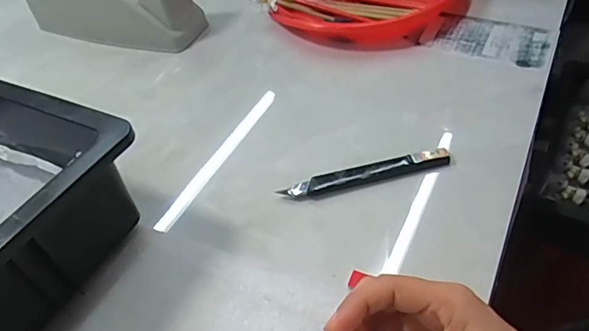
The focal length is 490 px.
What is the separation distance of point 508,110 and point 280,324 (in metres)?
0.285

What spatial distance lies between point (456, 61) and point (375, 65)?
3.30 inches

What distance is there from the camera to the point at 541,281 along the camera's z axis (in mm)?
586

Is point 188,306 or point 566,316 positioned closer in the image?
point 188,306

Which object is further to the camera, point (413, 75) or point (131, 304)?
point (413, 75)

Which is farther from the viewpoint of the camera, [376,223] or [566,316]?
[566,316]

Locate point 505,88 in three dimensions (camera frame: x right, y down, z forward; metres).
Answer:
(0.205, -0.074, 0.464)

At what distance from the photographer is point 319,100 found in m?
0.486

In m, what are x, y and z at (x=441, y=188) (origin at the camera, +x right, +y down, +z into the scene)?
(0.117, 0.018, 0.385)

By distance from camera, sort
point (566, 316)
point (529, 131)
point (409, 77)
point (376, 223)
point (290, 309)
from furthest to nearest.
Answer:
point (566, 316) > point (409, 77) > point (529, 131) > point (376, 223) > point (290, 309)

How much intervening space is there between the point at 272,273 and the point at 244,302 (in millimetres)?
28

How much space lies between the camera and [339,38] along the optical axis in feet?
1.740

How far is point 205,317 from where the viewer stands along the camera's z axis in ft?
1.107

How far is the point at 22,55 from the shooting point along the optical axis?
2.016 ft

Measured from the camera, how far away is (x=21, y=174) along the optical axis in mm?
445

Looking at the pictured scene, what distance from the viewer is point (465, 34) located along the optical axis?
52.5 cm

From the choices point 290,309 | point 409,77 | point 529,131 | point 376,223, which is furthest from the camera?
point 409,77

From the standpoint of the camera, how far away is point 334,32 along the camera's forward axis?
52.5cm

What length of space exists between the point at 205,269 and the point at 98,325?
0.076 metres

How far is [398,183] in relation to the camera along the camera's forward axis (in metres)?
0.398

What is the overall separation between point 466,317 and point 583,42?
0.974m

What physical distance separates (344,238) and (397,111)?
0.495ft

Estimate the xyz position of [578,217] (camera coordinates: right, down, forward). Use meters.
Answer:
(0.333, 0.061, 0.559)
